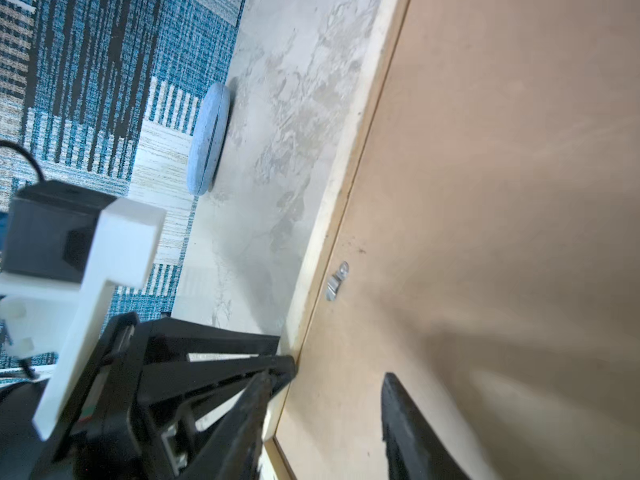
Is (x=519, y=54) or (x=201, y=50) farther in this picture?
(x=201, y=50)

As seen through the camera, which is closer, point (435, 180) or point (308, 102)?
point (435, 180)

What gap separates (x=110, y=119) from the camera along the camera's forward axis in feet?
1.507

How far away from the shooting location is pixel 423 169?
12.0 cm

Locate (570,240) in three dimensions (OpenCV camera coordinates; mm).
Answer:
(73, 0, 78)

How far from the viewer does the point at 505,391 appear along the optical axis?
8.6cm

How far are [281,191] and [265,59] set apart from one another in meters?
0.184

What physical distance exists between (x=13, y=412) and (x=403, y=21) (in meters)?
0.257

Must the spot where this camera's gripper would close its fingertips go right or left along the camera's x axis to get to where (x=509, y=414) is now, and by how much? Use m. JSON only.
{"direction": "right", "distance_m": 0.059}

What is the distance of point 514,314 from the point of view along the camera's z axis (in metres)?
0.086

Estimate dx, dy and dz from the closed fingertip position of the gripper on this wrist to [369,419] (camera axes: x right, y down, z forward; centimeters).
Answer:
(2.3, 2.8, 3.1)

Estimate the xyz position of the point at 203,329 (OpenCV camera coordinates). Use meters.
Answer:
(-0.072, 0.052, 0.169)

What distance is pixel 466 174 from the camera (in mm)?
105

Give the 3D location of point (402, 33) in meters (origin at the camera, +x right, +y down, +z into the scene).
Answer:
(0.044, -0.103, 0.142)

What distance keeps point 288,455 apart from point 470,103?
0.205 meters

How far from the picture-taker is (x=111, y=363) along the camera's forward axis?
0.140m

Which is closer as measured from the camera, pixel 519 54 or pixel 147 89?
pixel 519 54

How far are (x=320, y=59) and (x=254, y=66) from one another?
0.170 metres

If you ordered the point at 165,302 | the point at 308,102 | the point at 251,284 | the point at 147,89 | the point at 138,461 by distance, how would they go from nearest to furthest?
the point at 138,461, the point at 308,102, the point at 251,284, the point at 147,89, the point at 165,302

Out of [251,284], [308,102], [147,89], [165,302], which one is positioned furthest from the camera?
[165,302]

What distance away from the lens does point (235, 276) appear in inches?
12.01

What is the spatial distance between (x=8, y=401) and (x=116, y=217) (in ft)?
0.336

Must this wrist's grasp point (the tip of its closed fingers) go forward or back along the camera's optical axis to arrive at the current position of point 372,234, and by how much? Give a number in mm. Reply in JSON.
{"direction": "forward", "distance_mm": 45}

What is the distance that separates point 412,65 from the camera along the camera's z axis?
0.134 metres

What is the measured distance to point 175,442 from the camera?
0.136 meters

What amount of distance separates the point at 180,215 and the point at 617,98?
617mm

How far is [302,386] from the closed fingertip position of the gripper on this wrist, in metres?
0.084
